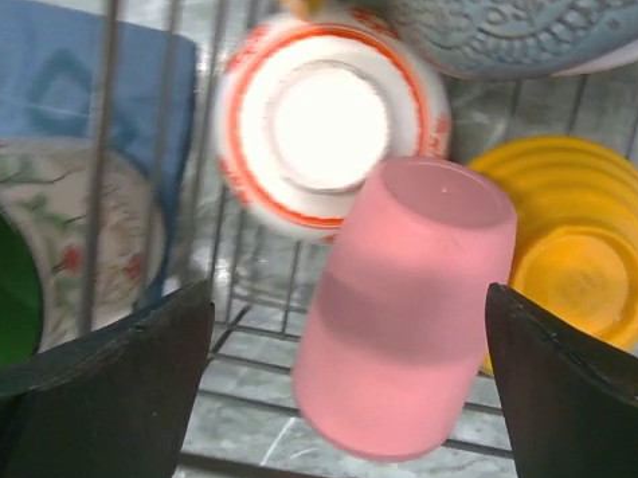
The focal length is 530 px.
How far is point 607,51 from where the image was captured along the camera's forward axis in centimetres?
12.8

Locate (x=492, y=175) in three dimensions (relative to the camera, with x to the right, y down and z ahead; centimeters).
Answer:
(8.0, -2.9, 23.7)

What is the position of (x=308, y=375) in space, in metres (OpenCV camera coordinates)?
(-0.004, 0.052, 0.202)

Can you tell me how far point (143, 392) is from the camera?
4.32 inches

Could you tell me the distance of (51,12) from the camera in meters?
0.275

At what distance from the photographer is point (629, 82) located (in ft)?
0.846

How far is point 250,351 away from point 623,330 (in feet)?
0.642

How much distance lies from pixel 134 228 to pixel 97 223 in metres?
0.070

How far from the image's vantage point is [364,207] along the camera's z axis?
181 millimetres

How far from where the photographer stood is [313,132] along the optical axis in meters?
0.197

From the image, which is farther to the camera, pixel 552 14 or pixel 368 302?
pixel 368 302

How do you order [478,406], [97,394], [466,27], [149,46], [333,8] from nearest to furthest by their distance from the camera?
[97,394] → [466,27] → [333,8] → [149,46] → [478,406]

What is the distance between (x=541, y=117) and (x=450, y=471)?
8.40 inches

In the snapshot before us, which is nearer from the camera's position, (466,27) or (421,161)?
(466,27)

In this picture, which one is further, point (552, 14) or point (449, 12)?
point (449, 12)

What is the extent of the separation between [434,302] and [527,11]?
9.0 centimetres

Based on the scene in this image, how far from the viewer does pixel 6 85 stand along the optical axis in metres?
0.284

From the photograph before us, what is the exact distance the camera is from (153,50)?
0.274 m

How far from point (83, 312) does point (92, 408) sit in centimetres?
11.0

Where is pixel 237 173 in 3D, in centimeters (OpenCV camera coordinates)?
(-3.4, -2.7, 22.4)

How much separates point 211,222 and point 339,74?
0.132 metres

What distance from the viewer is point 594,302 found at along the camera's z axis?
0.212 m

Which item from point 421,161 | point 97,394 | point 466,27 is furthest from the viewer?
point 421,161
